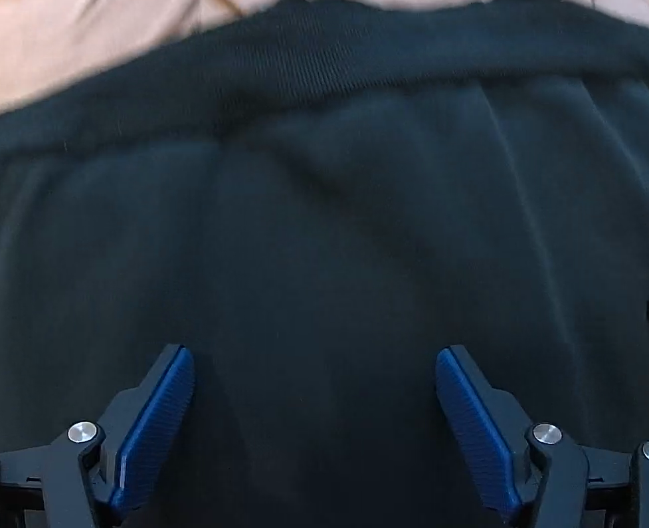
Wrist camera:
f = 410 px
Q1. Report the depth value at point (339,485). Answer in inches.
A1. 4.1 in from the camera.

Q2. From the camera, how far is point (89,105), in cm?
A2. The depth is 14.4 cm.

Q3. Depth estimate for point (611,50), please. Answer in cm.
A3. 16.4 cm.

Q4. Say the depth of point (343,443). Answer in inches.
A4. Roughly 4.3 in.

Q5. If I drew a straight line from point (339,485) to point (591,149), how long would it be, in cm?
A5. About 16.0 cm, straight-line.

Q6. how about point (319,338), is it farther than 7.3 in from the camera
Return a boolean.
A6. false

